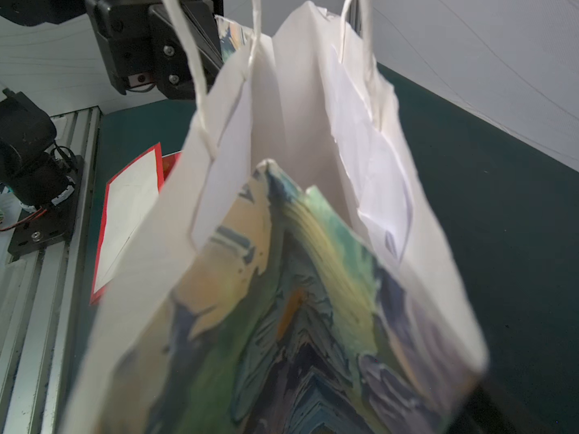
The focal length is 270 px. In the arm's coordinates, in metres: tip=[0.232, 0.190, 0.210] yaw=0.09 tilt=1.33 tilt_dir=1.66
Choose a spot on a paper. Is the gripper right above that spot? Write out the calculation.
Paper: at (134, 186)
Spot straight below the gripper: (307, 340)
Gap right in the image ≈ -0.246 m
Gap up in the image ≈ 0.253 m
Image right, in the arm's axes = (cos(yaw), sin(yaw)) = (cos(0.09), sin(0.09)) = (0.996, 0.090)
Image up, in the arm's axes = (-sin(yaw), cos(yaw)) = (-0.090, 0.996)
Move = gap right · image right + gap up · image up = -0.246 · (0.996, 0.090) + 0.253 · (-0.090, 0.996) = (-0.268, 0.230) m
Goal = tip + move = (0.232, 0.190) + (-0.268, 0.230) = (-0.036, 0.420) m
Distance to move = √((-0.268)² + 0.230²) = 0.353 m
Lined up (within 0.02 m)? 0.353 ≥ 0.02, so no
